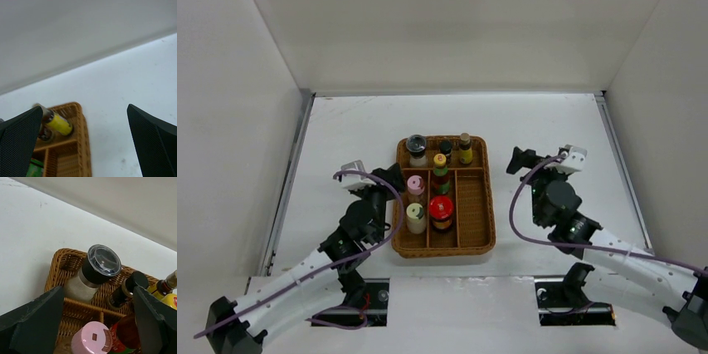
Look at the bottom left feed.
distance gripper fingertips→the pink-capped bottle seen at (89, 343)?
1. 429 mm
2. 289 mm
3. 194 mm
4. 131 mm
4. 131 mm
